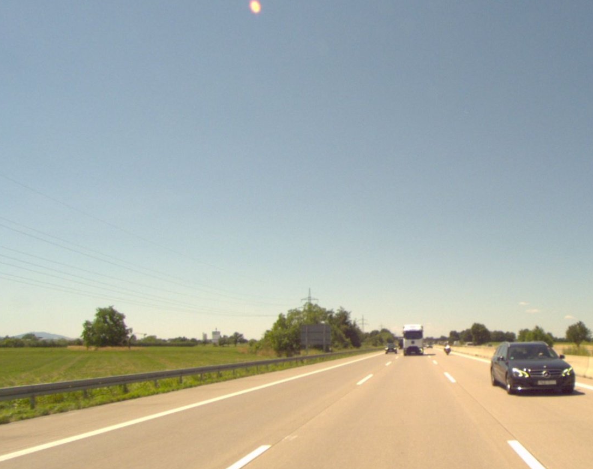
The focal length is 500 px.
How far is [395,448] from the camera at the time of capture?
7.15 metres

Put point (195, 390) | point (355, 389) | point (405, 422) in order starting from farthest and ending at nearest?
point (195, 390), point (355, 389), point (405, 422)

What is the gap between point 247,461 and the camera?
279 inches

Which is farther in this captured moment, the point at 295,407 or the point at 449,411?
the point at 295,407

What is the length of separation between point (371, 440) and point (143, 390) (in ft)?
50.7

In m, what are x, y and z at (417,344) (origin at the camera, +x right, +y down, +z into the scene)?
(15.00, 13.20, 59.46)

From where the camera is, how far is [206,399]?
1641cm

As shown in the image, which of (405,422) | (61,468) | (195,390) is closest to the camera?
(61,468)

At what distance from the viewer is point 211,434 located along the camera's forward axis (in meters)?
9.66

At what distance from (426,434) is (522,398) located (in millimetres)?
5737

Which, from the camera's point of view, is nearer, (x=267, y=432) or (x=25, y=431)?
(x=267, y=432)

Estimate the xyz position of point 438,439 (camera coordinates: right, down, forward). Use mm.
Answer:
(2349, 3381, 7637)

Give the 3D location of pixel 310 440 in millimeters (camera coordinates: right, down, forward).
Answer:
(205, 3498, 8268)

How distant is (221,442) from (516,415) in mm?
6075

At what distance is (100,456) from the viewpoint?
829cm

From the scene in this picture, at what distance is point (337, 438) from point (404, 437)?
1.21 m

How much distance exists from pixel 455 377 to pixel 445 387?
4742 millimetres

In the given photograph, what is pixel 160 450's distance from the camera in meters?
8.39

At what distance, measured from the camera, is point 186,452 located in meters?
8.07

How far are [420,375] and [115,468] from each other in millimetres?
17666

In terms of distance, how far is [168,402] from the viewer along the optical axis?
52.8 feet

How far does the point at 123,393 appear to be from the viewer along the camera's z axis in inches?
697

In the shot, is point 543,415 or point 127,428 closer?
point 543,415
